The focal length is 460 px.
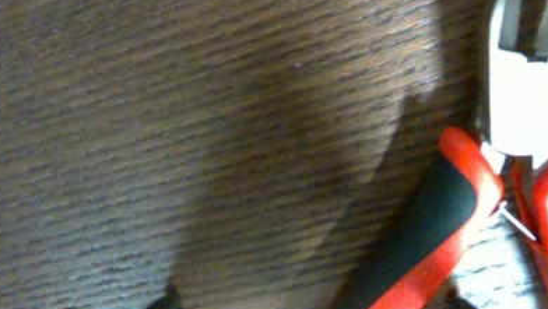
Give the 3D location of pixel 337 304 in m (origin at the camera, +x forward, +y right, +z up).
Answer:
(0.095, 0.014, -0.032)

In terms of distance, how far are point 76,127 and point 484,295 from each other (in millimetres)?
89

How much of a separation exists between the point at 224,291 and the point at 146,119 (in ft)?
0.131

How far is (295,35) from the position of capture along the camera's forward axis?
3.06 inches

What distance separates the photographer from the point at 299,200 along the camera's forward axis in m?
0.088

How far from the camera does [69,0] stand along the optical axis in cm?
7.9

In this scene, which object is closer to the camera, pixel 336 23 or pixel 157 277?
pixel 336 23

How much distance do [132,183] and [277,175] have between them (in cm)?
2.8

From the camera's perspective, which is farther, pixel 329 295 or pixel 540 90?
pixel 329 295

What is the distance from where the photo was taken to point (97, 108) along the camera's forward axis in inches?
3.38

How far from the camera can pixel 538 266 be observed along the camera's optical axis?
0.280ft

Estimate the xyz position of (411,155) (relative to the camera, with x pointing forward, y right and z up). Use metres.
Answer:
(0.083, 0.026, 0.000)

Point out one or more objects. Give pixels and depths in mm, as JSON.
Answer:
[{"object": "red-handled cutters", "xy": [524, 115], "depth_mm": 69}, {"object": "wooden table", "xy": [77, 72], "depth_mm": 84}]

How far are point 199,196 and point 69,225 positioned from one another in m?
0.028

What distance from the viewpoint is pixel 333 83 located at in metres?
0.080

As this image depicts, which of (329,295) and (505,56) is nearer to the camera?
(505,56)

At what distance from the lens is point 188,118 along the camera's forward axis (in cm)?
8.5

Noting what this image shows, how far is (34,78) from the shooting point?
0.279 feet
